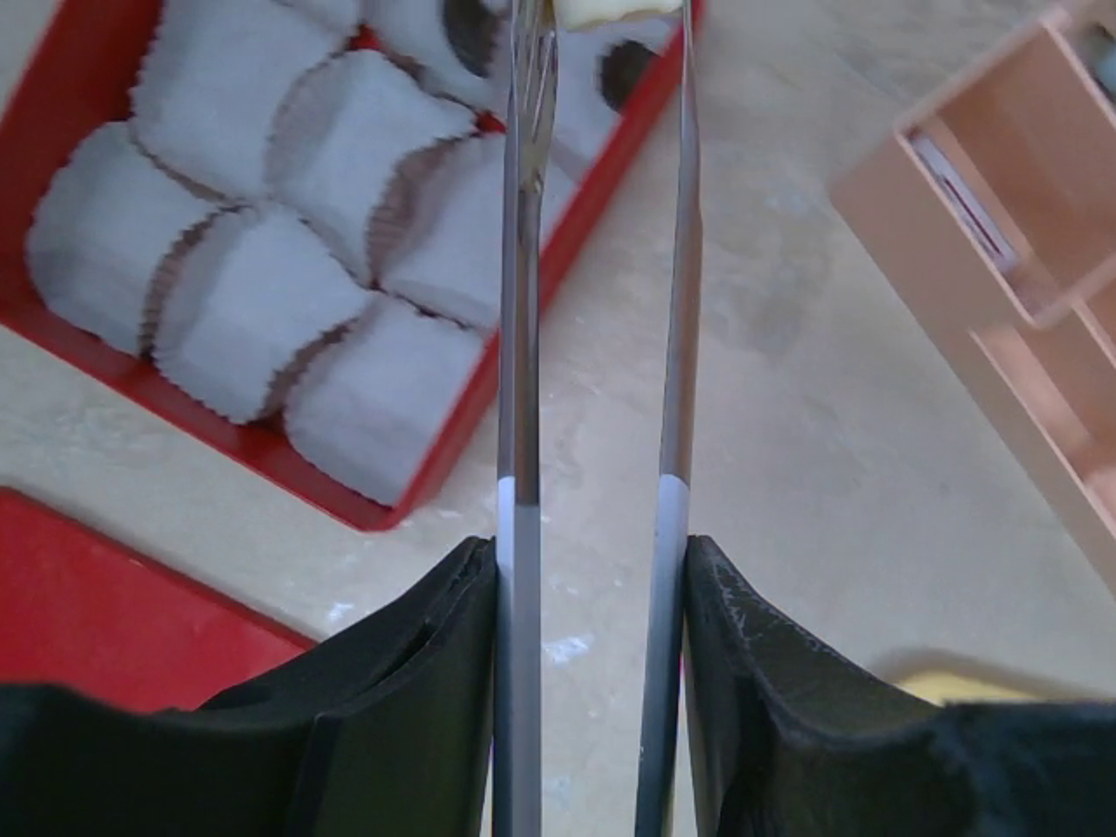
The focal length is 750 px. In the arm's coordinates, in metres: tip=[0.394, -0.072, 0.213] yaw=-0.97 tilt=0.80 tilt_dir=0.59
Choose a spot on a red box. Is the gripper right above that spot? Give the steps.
Red box: at (75, 86)
Spot straight below the gripper: (609, 467)
Offset right in the image ≈ -0.211 m
Offset up in the image ≈ 0.153 m
Image right, in the arm's axes = (cos(yaw), sin(yaw)) = (cos(-0.97), sin(-0.97)) = (0.565, -0.825)
Image up, in the arm's axes = (-sin(yaw), cos(yaw)) = (0.825, 0.565)
Move = offset right * image right + offset up * image up = -0.211 * (0.565, -0.825) + 0.153 * (0.825, 0.565) = (0.007, 0.261) m
New position = tip + move = (0.394, -0.072) + (0.007, 0.261) = (0.401, 0.189) m
Length of the move = sqrt(0.007^2 + 0.261^2) = 0.261 m
Lined up (within 0.02 m)? 0.261 >= 0.02, so no
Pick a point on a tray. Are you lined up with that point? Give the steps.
Tray: at (44, 605)
Spot straight below the gripper: (609, 467)
Offset right in the image ≈ -0.261 m
Offset up in the image ≈ -0.066 m
Image right, in the arm's axes = (cos(yaw), sin(yaw)) = (cos(-0.97), sin(-0.97)) = (0.565, -0.825)
Image up, in the arm's axes = (-sin(yaw), cos(yaw)) = (0.825, 0.565)
Move = offset right * image right + offset up * image up = -0.261 * (0.565, -0.825) + (-0.066) * (0.825, 0.565) = (-0.202, 0.178) m
New position = tip + move = (0.394, -0.072) + (-0.202, 0.178) = (0.192, 0.106) m
Length of the move = sqrt((-0.202)^2 + 0.178^2) = 0.269 m
Lined up (within 0.02 m)? 0.269 >= 0.02, so no
